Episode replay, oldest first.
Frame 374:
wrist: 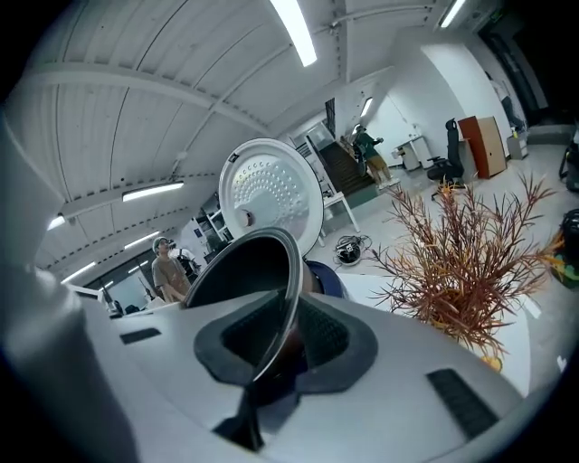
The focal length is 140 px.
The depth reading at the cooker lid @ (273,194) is 0.3 metres.
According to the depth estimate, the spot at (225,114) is 1.5 metres from the camera.
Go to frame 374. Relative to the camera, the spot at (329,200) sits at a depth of 2.4 metres.
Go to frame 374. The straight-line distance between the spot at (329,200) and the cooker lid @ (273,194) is 2.3 metres.
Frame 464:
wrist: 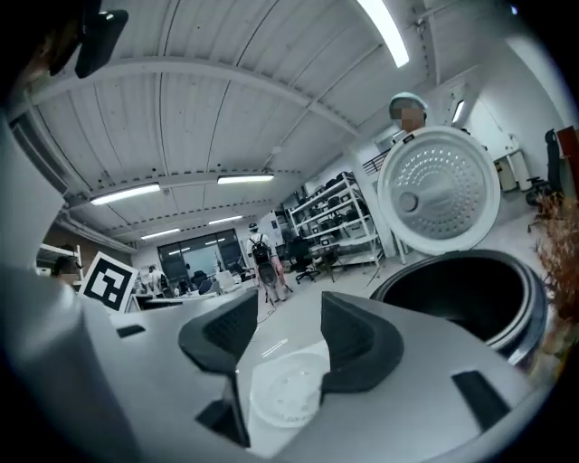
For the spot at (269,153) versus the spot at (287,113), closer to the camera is the spot at (287,113).
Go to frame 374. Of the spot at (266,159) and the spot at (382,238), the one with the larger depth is the spot at (382,238).
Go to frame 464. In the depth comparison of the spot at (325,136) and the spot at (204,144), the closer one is the spot at (204,144).
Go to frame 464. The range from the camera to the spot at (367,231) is 2.3 metres.
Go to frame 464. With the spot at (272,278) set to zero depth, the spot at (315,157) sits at 0.8 metres.
